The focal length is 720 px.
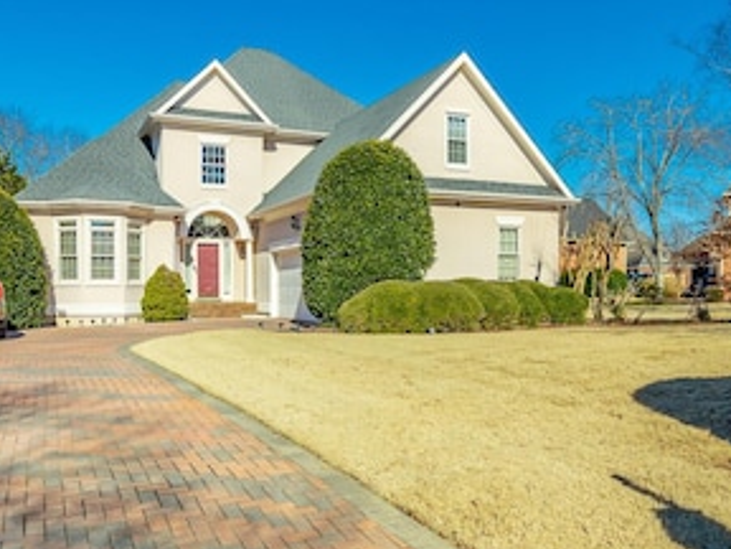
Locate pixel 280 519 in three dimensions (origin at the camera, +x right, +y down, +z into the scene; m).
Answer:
(-0.50, 1.45, 4.18)

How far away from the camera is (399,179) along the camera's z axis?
60.9 feet

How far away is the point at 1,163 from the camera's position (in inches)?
1112

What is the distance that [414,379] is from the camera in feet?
30.9

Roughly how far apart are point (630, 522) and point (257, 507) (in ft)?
7.25

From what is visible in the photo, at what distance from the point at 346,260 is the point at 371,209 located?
1423 mm

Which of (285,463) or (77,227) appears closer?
(285,463)

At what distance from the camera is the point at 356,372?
10082 mm

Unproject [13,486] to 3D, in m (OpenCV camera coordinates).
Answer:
(-2.37, 1.43, 4.77)

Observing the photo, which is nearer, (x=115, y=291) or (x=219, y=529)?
(x=219, y=529)

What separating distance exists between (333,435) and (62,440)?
2303 mm

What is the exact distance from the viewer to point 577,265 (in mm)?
23759

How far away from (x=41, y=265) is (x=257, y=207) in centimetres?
746

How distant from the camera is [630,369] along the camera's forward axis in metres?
9.96

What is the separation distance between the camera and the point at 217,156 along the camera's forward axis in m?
25.9

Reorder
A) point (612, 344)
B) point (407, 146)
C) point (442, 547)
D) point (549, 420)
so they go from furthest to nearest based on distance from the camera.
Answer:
point (407, 146) > point (612, 344) > point (549, 420) > point (442, 547)

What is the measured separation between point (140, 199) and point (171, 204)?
1065 mm

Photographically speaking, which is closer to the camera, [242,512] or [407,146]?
[242,512]

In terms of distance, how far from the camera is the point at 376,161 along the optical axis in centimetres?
1844

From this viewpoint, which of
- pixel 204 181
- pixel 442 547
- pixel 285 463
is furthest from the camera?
pixel 204 181

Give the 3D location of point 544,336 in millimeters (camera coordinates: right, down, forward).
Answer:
(3837, 1348, 15394)

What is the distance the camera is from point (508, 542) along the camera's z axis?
3.74m

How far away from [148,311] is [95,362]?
36.8 ft
